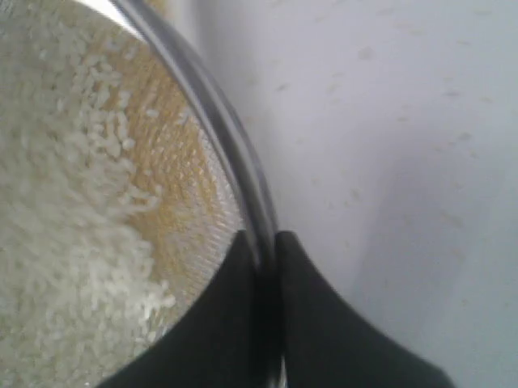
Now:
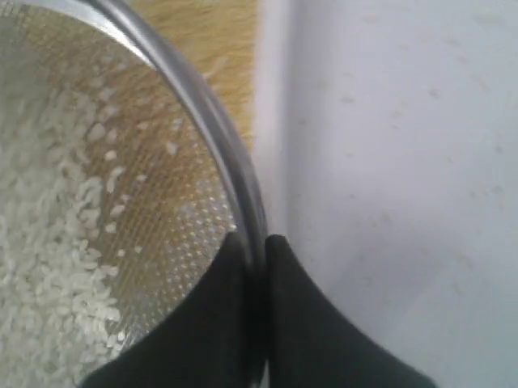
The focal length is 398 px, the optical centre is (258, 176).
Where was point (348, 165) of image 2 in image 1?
[301, 150]
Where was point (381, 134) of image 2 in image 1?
[327, 113]
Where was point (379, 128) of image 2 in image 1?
[324, 108]
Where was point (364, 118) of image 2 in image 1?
[308, 100]
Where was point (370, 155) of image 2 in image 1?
[320, 136]
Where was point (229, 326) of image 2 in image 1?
on the gripper
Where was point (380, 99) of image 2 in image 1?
[319, 79]
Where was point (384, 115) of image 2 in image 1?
[326, 93]
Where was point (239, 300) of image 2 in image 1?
on the gripper
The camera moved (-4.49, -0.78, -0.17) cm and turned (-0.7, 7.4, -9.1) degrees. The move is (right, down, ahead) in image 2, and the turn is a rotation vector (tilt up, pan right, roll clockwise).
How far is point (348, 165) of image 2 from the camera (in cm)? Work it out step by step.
Match in image 1: (301, 150)
Lens distortion: small
With the camera's turn undone = (301, 150) rotated by (0.7, -7.4, 9.1) degrees = (254, 148)
Parallax in x = 254 − 348 = -94 px
Pixels from centre = 254 − 258 = -4 px
Depth = (focal length × move right − pixels from centre × move ahead) ÷ parallax = (398 × (-4.49) − (-4) × (-0.17)) ÷ (-94) = (-1787.02 − 0.68) ÷ (-94) = -1787.7 ÷ (-94) = 19.0 cm
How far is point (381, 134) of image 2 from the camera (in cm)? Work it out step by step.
Match in image 1: (327, 113)
Lens distortion: small
With the camera's turn undone = (327, 113) rotated by (0.7, -7.4, 9.1) degrees = (285, 117)
Parallax in x = 285 − 381 = -96 px
Pixels from centre = 285 − 258 = 27 px
Depth = (focal length × move right − pixels from centre × move ahead) ÷ parallax = (398 × (-4.49) − 27 × (-0.17)) ÷ (-96) = (-1787.02 − (-4.59)) ÷ (-96) = -1782.43 ÷ (-96) = 18.6 cm
